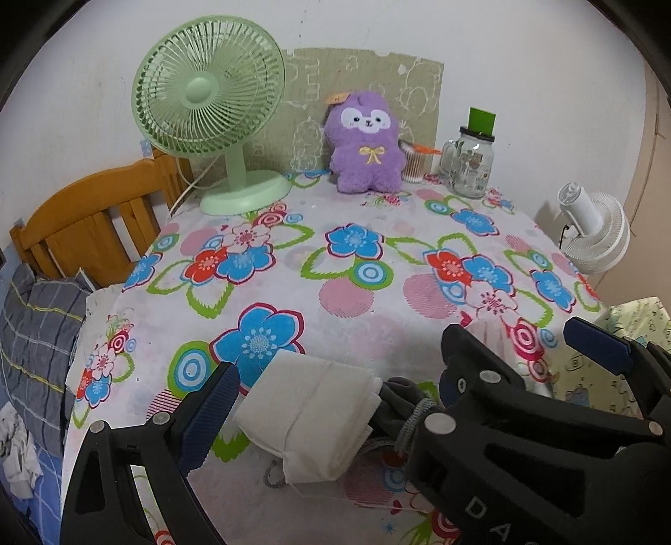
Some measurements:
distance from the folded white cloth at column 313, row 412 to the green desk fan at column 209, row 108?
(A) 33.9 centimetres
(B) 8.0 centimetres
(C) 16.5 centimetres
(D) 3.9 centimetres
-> (A) 33.9 centimetres
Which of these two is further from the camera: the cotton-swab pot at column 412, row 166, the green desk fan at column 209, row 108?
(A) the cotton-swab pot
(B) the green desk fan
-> (A) the cotton-swab pot
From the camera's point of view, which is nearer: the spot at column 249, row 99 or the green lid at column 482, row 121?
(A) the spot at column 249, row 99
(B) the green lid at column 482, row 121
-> (A) the spot at column 249, row 99
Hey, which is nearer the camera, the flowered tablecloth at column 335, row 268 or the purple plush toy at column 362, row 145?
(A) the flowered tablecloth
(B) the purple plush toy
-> (A) the flowered tablecloth
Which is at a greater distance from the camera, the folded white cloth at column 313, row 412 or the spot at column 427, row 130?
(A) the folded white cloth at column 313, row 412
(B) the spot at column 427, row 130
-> (B) the spot at column 427, row 130
